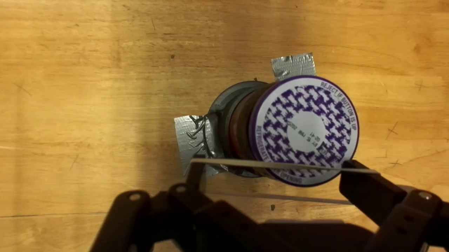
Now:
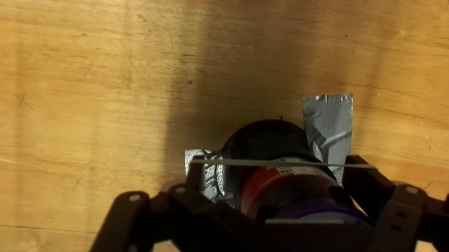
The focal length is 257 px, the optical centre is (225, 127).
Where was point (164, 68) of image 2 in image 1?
[149, 46]
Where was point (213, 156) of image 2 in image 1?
[200, 121]
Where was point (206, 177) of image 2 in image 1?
[197, 142]
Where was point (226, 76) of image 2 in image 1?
[203, 48]
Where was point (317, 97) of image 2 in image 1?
[283, 58]
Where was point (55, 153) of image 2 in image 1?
[52, 134]
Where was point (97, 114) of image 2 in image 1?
[91, 93]
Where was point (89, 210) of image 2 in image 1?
[87, 188]
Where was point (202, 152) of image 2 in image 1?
[190, 119]
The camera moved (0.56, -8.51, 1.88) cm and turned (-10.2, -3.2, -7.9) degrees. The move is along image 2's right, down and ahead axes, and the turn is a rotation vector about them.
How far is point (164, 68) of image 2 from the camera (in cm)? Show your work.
In image 1: (149, 46)
Lens distortion: small
Corrected for the turn = (149, 46) rotated by (10.2, 3.2, 7.9) degrees = (175, -16)
Parallax in y = -16 - 68 = -84 px
Pixels from centre = -16 - 127 = -143 px
Depth = (focal length × move down - pixels from centre × move ahead) / parallax = (257 × (-8.51) - (-143) × 1.88) / (-84) = (-2187.07 - (-268.84)) / (-84) = -1918.23 / (-84) = 22.8 cm
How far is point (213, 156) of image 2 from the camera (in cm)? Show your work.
In image 1: (200, 121)
Lens distortion: small
Corrected for the turn = (200, 121) rotated by (10.2, 3.2, 7.9) degrees = (218, 72)
Parallax in y = 72 - 156 = -84 px
Pixels from centre = 72 - 127 = -55 px
Depth = (focal length × move down - pixels from centre × move ahead) / parallax = (257 × (-8.51) - (-55) × 1.88) / (-84) = (-2187.07 - (-103.4)) / (-84) = -2083.67 / (-84) = 24.8 cm
